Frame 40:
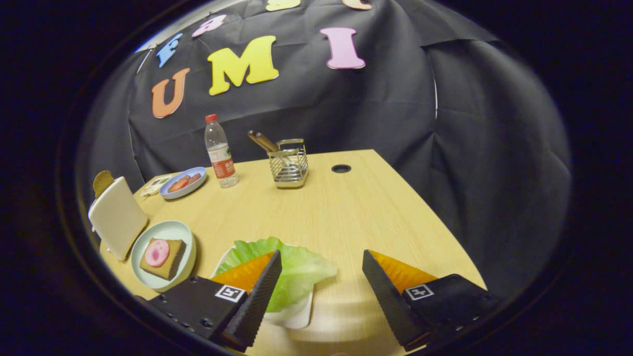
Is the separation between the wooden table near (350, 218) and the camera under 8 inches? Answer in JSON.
{"result": false}
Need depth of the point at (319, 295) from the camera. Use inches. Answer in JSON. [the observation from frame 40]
{"result_in": 5.6}
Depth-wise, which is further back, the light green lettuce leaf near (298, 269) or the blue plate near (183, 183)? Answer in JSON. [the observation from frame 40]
{"result": "blue plate"}
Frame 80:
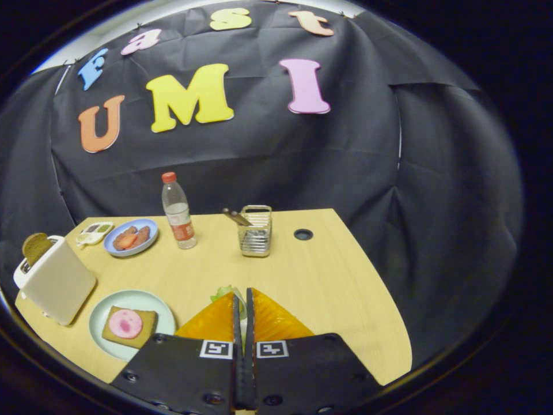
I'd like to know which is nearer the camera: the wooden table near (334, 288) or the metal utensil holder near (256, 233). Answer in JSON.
{"result": "wooden table"}
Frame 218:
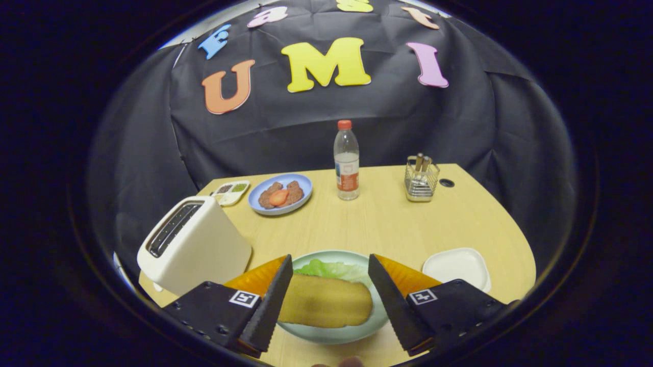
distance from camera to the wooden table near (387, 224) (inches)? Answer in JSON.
{"result_in": 14.3}
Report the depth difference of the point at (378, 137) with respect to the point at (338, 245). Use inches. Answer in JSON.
{"result_in": 14.5}
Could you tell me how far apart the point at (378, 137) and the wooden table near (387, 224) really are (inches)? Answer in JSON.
{"result_in": 19.3}
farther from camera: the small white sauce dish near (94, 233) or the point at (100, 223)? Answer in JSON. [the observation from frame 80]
{"result": "point at (100, 223)"}
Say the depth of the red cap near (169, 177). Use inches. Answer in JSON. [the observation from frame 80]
{"result_in": 15.0}
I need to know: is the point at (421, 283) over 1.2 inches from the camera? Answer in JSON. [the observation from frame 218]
{"result": true}
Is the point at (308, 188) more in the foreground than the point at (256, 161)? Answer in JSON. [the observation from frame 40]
{"result": true}
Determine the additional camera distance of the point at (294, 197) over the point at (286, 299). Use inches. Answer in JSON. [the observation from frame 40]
{"result_in": 9.6}
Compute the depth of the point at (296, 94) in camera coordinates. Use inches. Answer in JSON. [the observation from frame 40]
{"result_in": 24.8}
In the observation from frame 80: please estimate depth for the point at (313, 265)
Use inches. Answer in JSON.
{"result_in": 16.4}
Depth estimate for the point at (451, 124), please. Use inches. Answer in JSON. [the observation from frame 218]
{"result_in": 23.7}
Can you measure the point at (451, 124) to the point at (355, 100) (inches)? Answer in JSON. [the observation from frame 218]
{"result_in": 19.9}
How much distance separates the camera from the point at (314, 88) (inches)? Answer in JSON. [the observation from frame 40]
{"result_in": 24.4}
